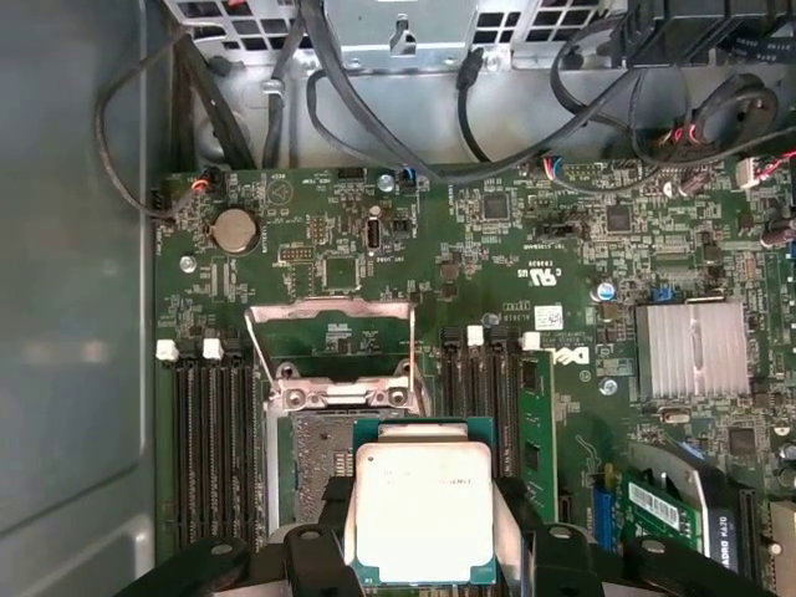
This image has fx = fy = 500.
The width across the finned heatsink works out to 4.6 centimetres.
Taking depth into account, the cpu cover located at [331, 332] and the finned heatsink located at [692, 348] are 16.2 centimetres apart.
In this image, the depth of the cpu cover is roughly 23.0 centimetres.
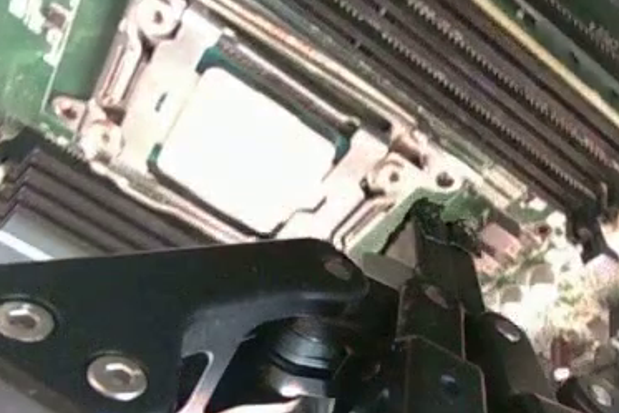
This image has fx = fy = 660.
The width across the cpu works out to 4.3 centimetres.
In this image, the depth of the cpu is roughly 17.6 centimetres.
